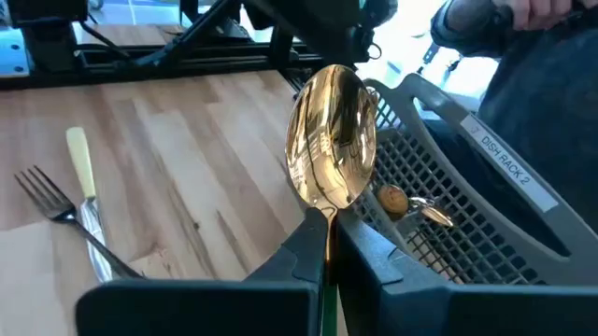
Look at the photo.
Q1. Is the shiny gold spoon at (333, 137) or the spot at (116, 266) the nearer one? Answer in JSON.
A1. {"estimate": "shiny gold spoon at (333, 137)"}

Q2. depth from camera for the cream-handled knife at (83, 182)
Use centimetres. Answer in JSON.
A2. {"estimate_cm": 34.2}

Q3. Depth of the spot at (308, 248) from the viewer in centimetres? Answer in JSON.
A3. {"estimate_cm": 7.2}

